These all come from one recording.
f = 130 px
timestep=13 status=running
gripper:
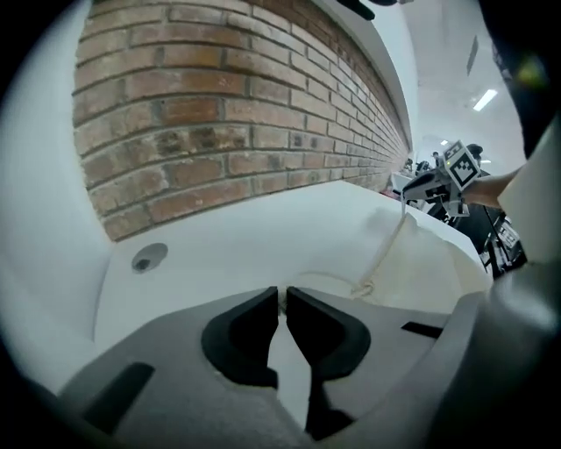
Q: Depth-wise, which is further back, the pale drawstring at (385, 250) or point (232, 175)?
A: point (232, 175)
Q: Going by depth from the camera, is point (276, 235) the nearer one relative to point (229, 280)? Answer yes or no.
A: no
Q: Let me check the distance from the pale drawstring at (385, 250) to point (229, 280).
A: 23.1 centimeters
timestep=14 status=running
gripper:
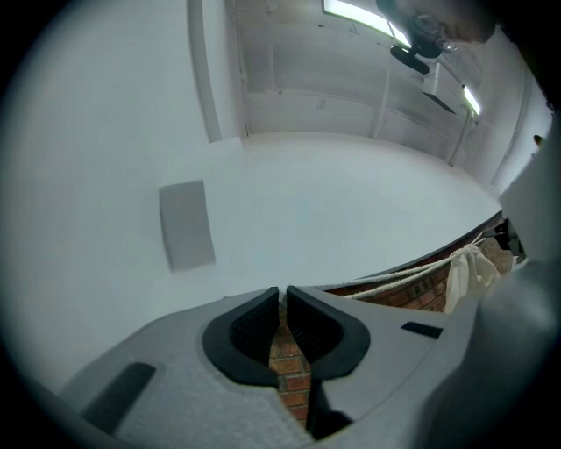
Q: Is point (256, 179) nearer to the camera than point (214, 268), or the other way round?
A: point (214, 268)
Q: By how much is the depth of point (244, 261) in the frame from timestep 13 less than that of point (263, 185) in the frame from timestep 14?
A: 46.7 centimeters
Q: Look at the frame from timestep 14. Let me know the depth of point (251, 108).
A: 117.3 centimeters
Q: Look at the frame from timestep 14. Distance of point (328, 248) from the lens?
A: 39.4 centimeters
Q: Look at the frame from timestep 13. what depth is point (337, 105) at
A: 37.8 centimeters
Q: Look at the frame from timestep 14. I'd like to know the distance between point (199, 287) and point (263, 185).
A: 50.2 centimeters
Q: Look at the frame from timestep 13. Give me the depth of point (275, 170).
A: 34.6 centimeters
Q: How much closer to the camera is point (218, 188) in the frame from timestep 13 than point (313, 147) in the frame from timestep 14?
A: 72.4 centimeters
